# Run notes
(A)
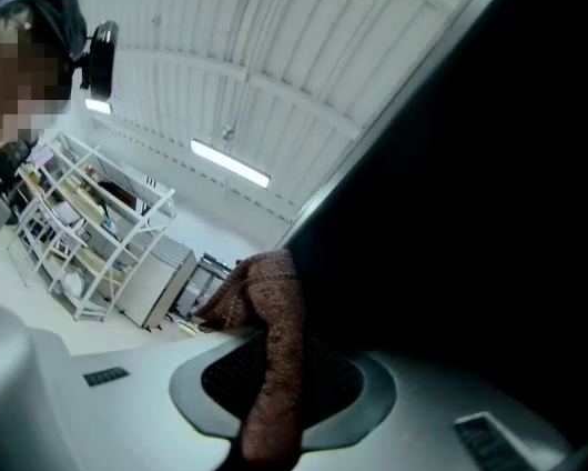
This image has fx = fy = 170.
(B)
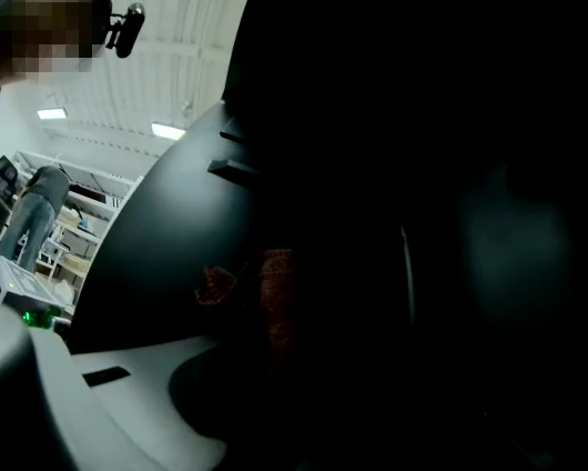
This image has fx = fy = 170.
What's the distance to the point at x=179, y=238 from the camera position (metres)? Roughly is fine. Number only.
0.1
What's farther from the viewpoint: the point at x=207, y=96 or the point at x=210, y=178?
point at x=207, y=96
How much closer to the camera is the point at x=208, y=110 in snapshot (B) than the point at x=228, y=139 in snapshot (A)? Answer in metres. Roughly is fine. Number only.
1.5
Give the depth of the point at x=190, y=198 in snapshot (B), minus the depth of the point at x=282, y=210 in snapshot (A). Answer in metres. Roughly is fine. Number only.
-2.7
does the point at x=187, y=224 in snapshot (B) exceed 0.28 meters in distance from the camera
Nope.
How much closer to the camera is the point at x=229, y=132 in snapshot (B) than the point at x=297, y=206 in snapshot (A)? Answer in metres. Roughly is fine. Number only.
2.6
